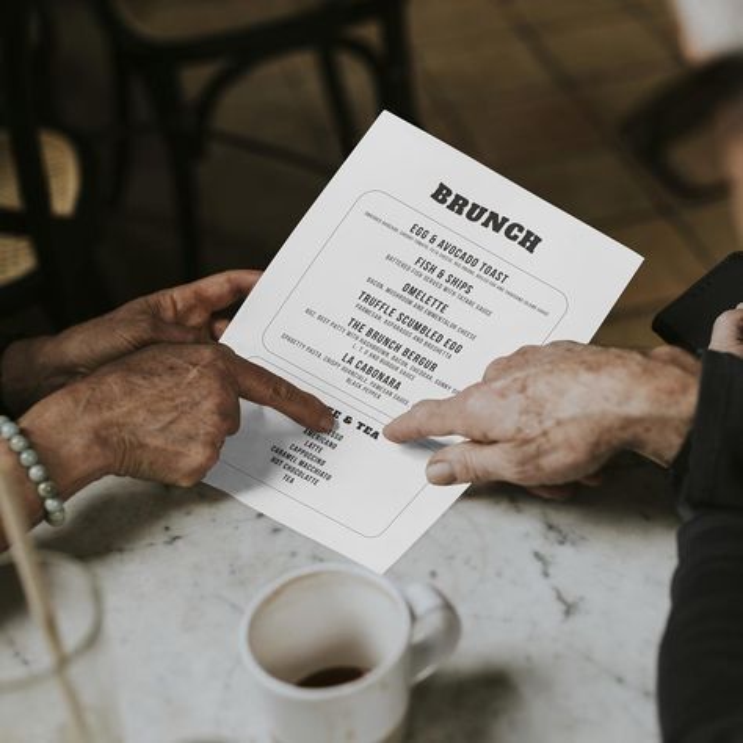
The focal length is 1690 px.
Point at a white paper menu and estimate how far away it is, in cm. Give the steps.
Position in the image: (400, 329)
Endpoints: (271, 514), (503, 179)
Size in the image = √((503 - 271)² + (514 - 179)²) = 407 px
Real size ≈ 26.0 cm
Distance = focal length · real size / size in the image = 1690 · 26.0 / 407 = 108.0 cm
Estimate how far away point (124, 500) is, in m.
1.051
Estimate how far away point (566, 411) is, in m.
1.007
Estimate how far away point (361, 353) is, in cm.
107.8
